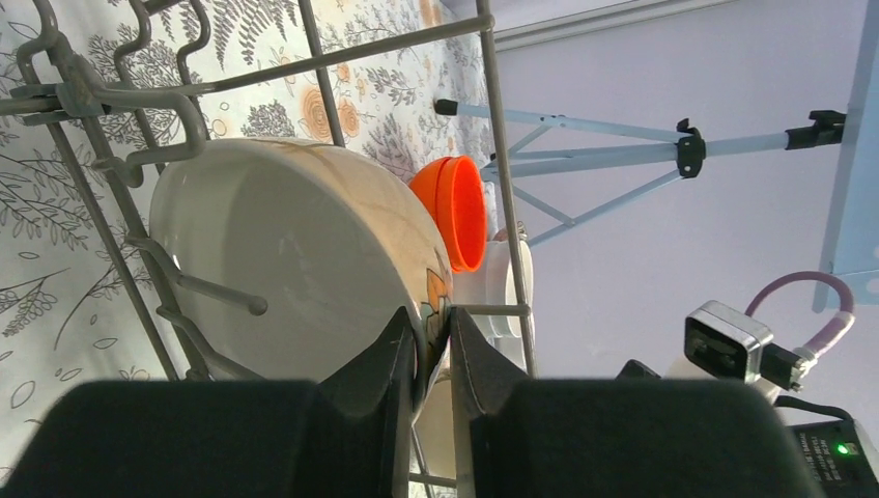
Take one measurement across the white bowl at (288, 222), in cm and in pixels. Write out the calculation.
Real size ≈ 10.1 cm
Edges: (162, 245), (448, 277)
Size in pixels = √((448 − 162)² + (277 − 245)²) = 288 px
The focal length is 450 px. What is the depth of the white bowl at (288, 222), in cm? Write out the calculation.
Distance = focal length × real size ÷ size in pixels = 450 × 10.1 ÷ 288 = 15.8 cm
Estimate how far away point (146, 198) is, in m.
0.206
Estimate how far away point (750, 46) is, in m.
0.684
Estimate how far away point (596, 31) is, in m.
0.750
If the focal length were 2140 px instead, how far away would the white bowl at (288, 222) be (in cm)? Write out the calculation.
Distance = focal length × real size ÷ size in pixels = 2140 × 10.1 ÷ 288 = 75.0 cm
